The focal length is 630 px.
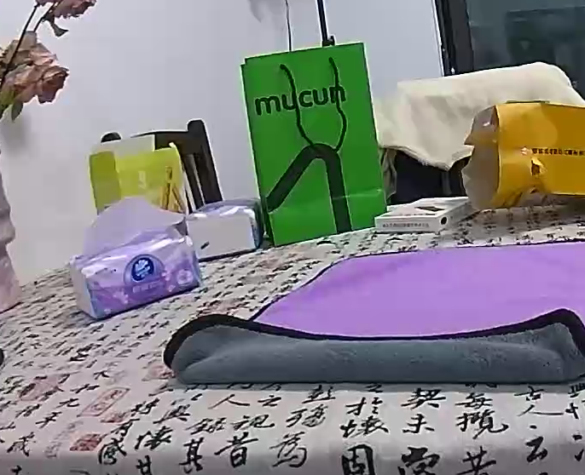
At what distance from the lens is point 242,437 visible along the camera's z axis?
1.100 ft

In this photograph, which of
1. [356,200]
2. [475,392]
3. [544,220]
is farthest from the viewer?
[356,200]

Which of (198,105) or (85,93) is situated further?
(198,105)

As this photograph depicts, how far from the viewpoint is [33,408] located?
17.69 inches

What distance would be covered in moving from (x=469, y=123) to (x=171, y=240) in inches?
45.09

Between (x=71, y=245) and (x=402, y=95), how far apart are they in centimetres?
97.3

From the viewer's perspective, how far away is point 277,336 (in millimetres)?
426

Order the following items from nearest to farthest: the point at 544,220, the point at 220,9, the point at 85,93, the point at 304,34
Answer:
the point at 544,220 → the point at 85,93 → the point at 220,9 → the point at 304,34

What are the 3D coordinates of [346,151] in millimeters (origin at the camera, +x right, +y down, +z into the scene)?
(73, -120, 883)

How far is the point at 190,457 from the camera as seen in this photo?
33.3 cm

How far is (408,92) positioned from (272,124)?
0.939 meters

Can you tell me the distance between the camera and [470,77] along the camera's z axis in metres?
1.663

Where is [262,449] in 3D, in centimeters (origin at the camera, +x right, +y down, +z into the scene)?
(-1.8, 11.0, 31.9)

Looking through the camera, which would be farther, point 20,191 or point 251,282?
point 20,191

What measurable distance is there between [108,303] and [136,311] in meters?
0.032

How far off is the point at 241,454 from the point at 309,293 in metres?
0.273

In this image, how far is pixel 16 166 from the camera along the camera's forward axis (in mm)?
1077

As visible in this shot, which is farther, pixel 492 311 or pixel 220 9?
pixel 220 9

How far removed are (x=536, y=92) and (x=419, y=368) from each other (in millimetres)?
1444

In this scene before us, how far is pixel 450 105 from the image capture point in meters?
1.663

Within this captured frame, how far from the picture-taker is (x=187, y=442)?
1.125 ft

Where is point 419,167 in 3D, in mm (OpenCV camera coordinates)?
(338, -194, 1695)

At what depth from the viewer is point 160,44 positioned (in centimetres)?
157.5
